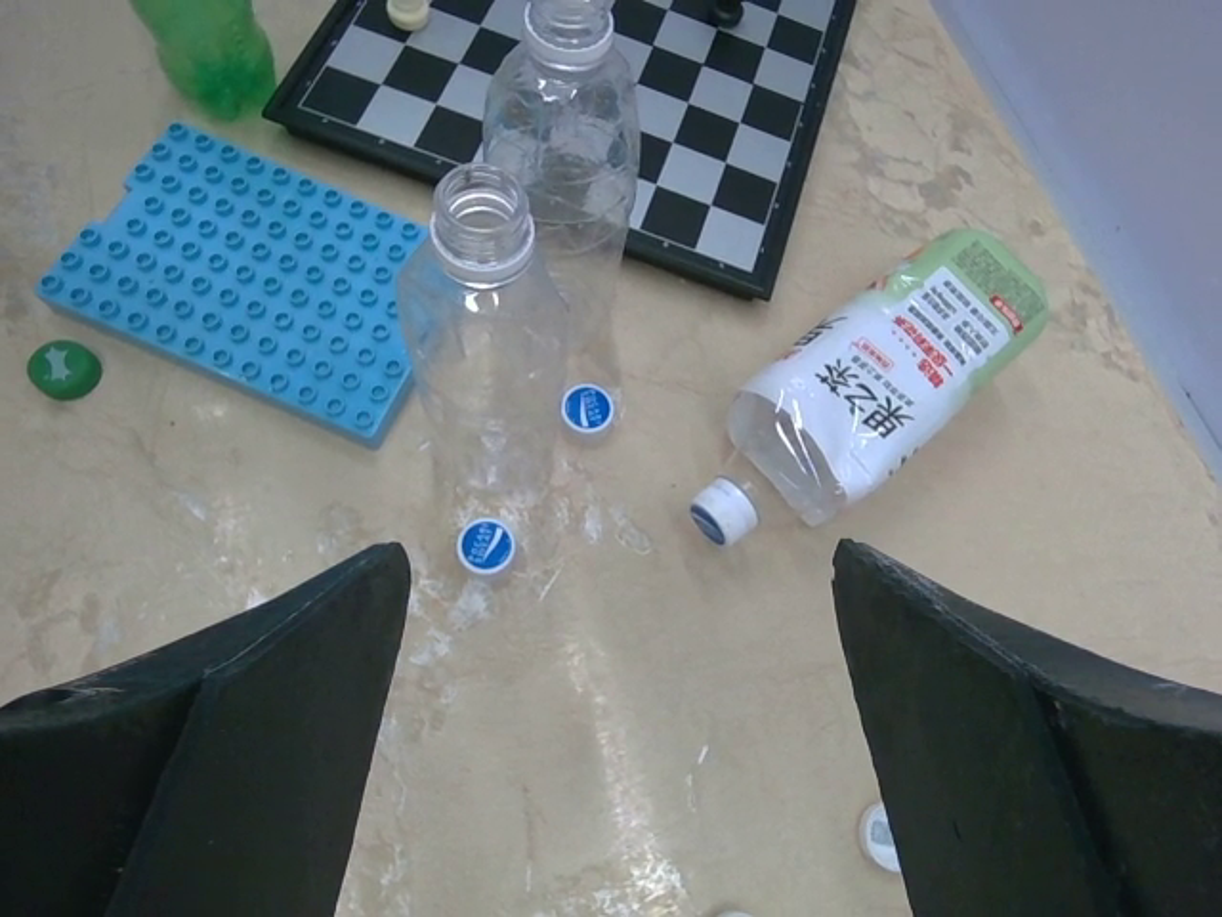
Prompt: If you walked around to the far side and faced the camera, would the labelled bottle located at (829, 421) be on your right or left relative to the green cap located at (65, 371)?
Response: left

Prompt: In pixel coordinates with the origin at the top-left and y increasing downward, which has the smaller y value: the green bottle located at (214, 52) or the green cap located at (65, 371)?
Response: the green bottle

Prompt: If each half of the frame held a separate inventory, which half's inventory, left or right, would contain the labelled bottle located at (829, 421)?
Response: right

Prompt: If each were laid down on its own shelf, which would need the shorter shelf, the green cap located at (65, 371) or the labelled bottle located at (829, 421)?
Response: the green cap

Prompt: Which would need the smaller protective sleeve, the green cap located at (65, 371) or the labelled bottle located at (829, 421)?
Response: the green cap

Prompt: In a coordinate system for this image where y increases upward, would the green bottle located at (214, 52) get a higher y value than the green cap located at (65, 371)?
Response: yes

